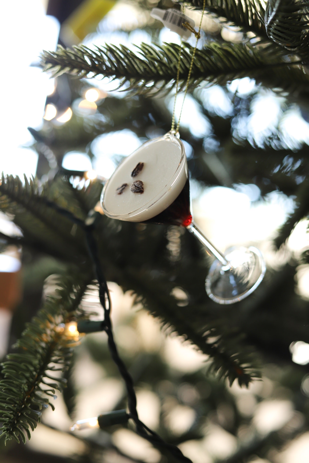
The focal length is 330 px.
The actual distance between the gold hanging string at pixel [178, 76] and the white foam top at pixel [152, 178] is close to 2.2 in.
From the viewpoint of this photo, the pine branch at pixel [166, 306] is 8.3 in away.
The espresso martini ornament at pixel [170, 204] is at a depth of 7.4 in.
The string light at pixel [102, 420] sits 7.3 in from the camera.
